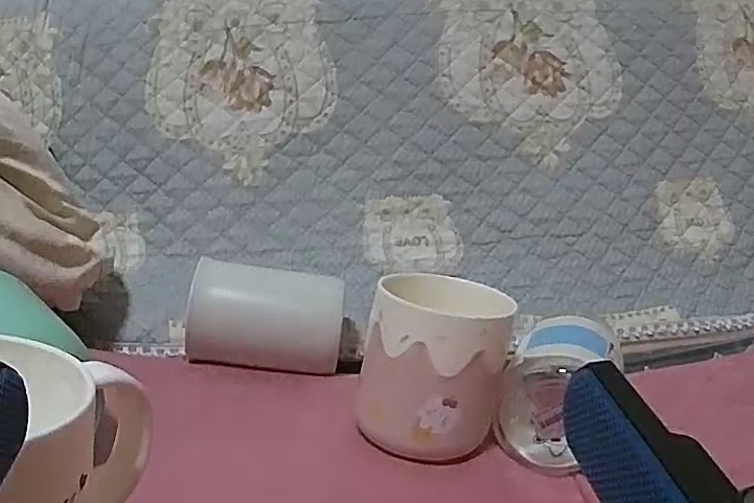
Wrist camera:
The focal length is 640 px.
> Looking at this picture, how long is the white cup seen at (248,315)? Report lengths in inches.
about 4.2 inches
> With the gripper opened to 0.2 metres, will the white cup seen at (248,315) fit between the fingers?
yes
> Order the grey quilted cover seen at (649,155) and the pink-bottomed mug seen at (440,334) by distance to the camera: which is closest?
the pink-bottomed mug
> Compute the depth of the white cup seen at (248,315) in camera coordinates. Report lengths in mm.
about 431 millimetres
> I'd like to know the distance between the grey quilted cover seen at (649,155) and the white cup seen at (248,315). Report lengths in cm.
about 41.2 centimetres
